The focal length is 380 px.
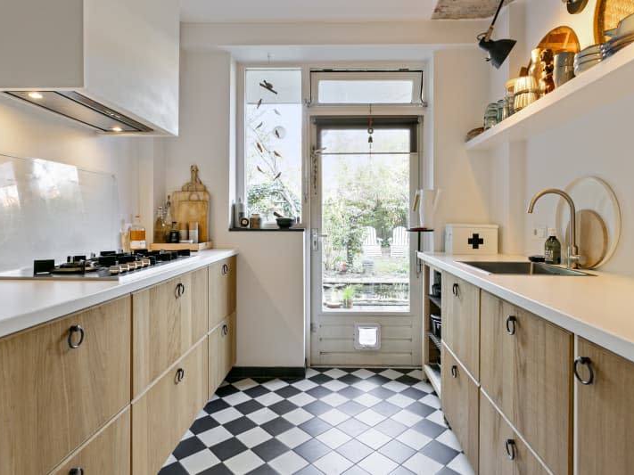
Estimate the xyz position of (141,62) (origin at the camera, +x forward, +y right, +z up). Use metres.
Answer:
(1.77, -0.79, 0.79)

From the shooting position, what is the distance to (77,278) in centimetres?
140

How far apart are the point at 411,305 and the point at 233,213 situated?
63.2 inches

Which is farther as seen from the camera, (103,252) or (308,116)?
(308,116)

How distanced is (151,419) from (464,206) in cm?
238

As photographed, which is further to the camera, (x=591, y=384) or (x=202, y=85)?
(x=202, y=85)

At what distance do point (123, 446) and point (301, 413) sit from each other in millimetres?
1200

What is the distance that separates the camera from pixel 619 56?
1.16m

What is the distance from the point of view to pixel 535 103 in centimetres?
174

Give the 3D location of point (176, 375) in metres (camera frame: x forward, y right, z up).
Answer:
(1.83, -0.66, -0.65)

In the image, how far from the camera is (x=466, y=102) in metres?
2.84

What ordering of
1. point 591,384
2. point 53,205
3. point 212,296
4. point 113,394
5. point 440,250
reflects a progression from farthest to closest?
point 440,250 → point 212,296 → point 53,205 → point 113,394 → point 591,384

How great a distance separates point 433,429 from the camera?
6.94 ft

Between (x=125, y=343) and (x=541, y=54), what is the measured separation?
2296 mm

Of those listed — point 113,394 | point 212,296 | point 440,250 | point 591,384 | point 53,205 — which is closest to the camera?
point 591,384

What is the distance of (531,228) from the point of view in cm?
235

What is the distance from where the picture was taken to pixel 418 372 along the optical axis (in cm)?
297

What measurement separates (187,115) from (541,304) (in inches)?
109

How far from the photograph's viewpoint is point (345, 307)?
315cm

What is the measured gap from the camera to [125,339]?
4.46ft

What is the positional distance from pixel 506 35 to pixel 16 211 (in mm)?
2909

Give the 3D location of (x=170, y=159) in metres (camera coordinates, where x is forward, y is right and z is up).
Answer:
(2.99, -1.11, 0.60)
